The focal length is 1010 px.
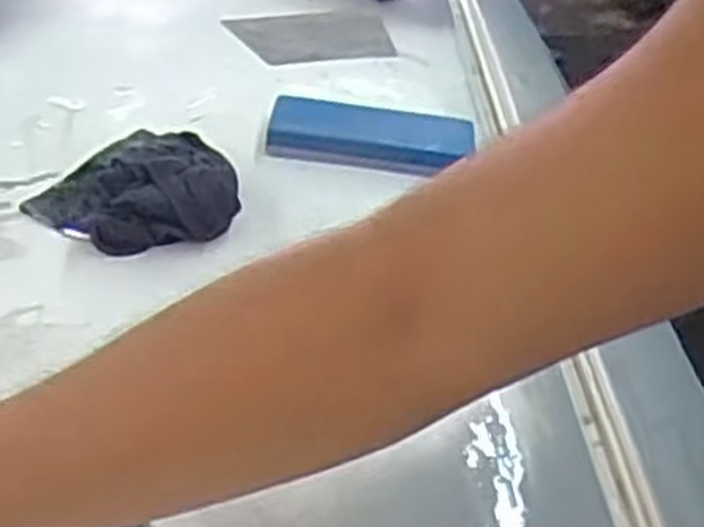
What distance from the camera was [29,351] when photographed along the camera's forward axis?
536mm

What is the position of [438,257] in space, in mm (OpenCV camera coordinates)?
(29, -2, 347)

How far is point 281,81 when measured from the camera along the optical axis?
2.565ft

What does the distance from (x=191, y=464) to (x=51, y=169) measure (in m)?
0.343

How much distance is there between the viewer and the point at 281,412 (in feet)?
1.218

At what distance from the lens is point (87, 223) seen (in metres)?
0.578

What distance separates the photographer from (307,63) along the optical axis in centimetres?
80.4

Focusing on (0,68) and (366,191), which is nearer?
(366,191)

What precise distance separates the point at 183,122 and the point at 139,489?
41.3 centimetres

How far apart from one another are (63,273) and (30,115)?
199mm

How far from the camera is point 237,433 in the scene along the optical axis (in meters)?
0.374

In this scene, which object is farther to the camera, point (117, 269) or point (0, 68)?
point (0, 68)

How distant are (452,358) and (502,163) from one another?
7.1cm

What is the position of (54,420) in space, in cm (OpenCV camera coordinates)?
(-10.6, 5.6, 36.4)

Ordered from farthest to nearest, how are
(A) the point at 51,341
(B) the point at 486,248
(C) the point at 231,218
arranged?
1. (C) the point at 231,218
2. (A) the point at 51,341
3. (B) the point at 486,248

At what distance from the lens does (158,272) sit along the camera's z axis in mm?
585

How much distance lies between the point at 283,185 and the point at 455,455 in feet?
0.778

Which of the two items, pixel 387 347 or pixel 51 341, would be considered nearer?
pixel 387 347

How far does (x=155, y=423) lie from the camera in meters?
0.368

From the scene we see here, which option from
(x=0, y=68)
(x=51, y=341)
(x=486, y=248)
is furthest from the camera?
(x=0, y=68)

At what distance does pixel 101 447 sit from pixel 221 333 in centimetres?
5.9

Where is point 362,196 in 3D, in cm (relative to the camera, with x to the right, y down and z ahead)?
(0.7, -4.4, 66.4)

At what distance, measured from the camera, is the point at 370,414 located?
0.375 m
